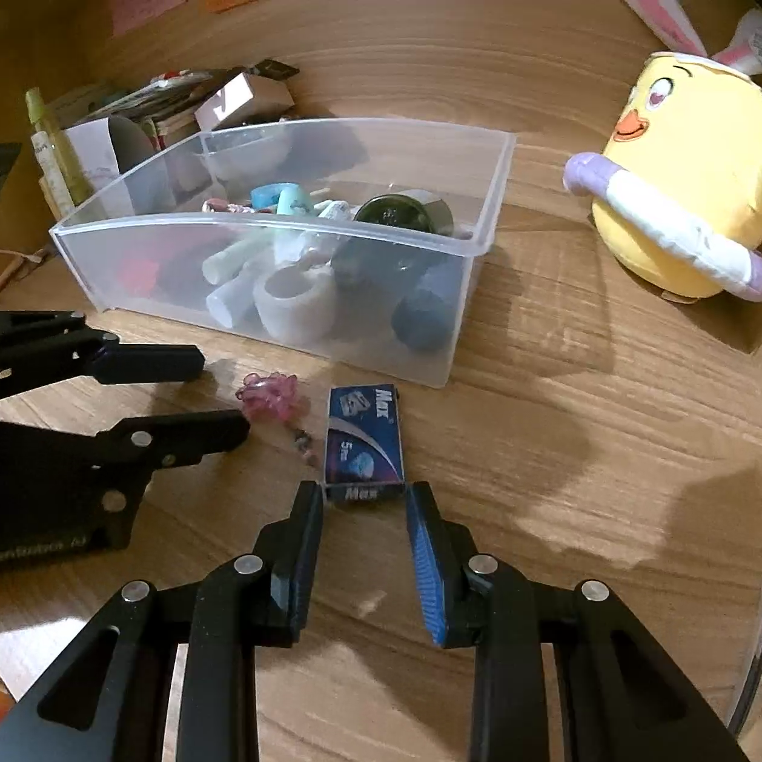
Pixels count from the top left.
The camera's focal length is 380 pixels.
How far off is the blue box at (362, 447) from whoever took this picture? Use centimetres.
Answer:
roughly 13.3 centimetres
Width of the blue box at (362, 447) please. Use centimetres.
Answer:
roughly 2.7 centimetres
